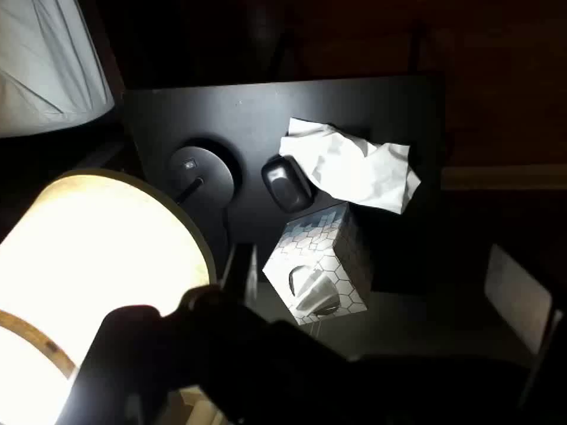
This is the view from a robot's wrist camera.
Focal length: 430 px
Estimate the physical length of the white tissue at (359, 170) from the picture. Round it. Estimated 21 cm.
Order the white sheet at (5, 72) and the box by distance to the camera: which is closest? I'd say the box.
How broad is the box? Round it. Best guess: 16 cm.
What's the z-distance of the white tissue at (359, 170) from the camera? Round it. That's 62 cm.
